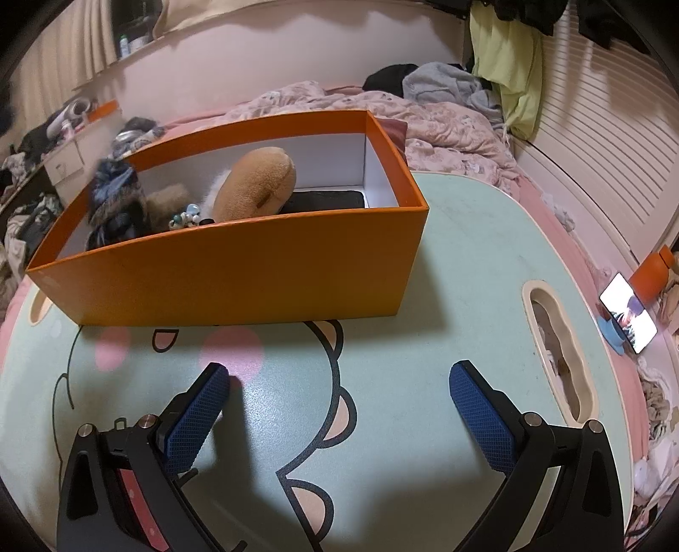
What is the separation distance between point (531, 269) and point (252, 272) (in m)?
0.179

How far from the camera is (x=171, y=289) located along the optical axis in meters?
0.103

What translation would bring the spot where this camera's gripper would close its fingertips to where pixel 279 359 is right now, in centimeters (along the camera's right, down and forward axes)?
(-2.9, -0.3, -1.2)

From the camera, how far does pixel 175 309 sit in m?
0.116

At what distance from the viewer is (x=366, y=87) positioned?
874 millimetres

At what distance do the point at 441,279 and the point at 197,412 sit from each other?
0.459 ft

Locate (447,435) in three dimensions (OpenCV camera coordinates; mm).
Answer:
(47, 63, 92)

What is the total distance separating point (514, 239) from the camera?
169 millimetres

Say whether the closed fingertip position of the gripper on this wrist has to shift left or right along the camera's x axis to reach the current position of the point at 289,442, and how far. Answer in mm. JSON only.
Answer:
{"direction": "left", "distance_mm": 21}

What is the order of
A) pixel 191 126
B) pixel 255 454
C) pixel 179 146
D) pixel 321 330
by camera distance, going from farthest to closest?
pixel 191 126 → pixel 179 146 → pixel 321 330 → pixel 255 454

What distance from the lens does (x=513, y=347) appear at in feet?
0.377

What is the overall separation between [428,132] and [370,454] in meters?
0.748

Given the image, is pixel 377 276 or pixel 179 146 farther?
pixel 179 146

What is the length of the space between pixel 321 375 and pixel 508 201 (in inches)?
9.18

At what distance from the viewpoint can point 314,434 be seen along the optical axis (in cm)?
9.5

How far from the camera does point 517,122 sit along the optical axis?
1.755 ft

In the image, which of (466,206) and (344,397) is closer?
(344,397)

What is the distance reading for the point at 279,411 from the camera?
101 millimetres

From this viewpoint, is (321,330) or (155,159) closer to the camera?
(321,330)

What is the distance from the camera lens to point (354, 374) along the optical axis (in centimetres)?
11.2

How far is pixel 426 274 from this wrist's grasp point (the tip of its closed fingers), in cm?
7.0

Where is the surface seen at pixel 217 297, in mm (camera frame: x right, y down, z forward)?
(-55, 4, 110)

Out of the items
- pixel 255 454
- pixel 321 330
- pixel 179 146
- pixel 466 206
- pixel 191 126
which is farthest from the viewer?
pixel 191 126

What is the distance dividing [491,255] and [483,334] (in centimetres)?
6.6

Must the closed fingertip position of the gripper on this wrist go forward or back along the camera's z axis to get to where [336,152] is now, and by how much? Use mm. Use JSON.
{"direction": "forward", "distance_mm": 42}

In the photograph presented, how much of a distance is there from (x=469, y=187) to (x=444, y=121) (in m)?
0.713

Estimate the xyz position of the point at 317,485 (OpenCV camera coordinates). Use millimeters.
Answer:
(-8, 78, 82)
